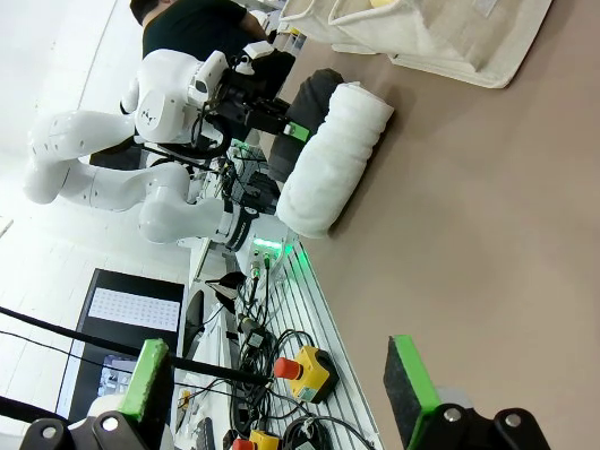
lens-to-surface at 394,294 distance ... 40.7 centimetres
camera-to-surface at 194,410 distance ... 133.2 centimetres
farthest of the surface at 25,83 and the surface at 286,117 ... The surface at 25,83
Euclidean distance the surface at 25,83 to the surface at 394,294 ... 495.3 centimetres
